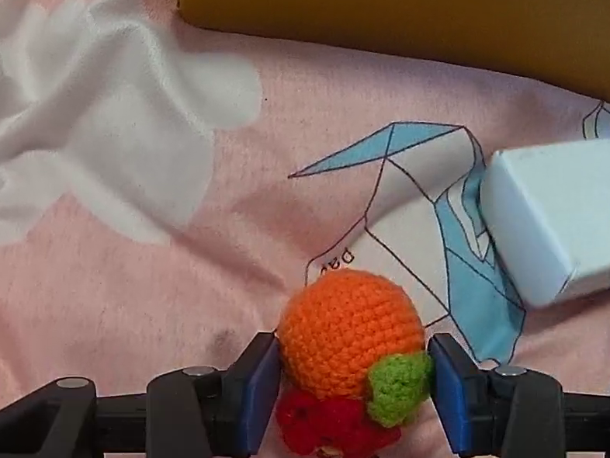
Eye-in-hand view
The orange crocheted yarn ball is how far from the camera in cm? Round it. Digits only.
14
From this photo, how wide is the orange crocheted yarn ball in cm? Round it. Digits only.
4
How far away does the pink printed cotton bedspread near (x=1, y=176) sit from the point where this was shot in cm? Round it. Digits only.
17
